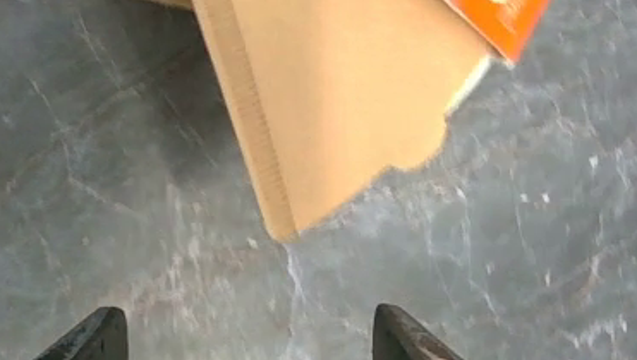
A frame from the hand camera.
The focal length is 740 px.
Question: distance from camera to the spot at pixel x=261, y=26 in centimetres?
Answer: 17.3 cm

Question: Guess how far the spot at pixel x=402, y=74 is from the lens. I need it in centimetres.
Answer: 19.5 cm

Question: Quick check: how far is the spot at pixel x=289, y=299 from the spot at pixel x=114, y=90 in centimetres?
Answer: 8.7 cm

